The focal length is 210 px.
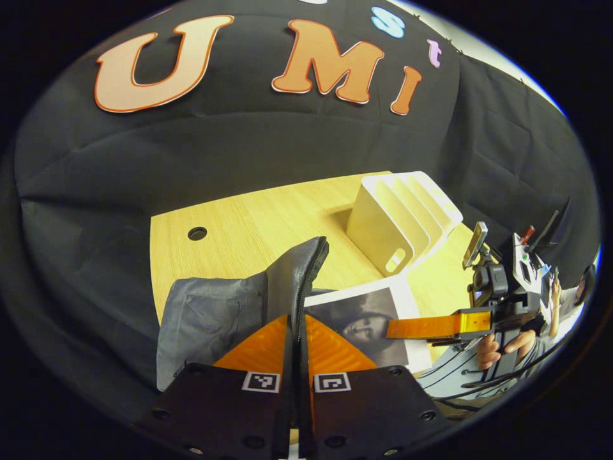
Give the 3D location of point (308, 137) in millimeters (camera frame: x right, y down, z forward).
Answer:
(12, -362, 641)

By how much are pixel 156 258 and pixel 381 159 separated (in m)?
1.063

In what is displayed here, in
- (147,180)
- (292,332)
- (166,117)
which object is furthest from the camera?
(147,180)

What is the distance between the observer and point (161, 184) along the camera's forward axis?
0.480m

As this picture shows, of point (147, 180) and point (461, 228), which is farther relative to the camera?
point (461, 228)

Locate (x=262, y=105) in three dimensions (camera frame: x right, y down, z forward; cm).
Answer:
(-11.5, -39.5, 45.9)

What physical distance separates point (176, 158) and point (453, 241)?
1014 millimetres

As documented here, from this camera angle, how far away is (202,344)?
0.273 metres

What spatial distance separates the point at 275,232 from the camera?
0.583m

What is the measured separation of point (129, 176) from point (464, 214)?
71.05 inches

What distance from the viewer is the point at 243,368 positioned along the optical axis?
0.230ft

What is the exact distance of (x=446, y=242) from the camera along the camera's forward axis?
0.655 metres

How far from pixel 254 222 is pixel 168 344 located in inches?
17.56

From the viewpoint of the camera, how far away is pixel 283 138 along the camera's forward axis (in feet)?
1.958

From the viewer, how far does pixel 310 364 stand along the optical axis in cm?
7.9

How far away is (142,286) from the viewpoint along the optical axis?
21.91 inches

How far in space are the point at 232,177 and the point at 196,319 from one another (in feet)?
1.621

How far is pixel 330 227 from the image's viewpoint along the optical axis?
2.115 feet

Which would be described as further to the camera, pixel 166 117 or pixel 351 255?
pixel 351 255

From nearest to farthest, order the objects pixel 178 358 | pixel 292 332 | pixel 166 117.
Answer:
pixel 292 332
pixel 178 358
pixel 166 117

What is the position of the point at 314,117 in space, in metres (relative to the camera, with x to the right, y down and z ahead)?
(0.032, -0.419, 0.577)

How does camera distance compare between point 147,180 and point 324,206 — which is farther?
point 324,206

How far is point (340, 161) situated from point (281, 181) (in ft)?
0.909
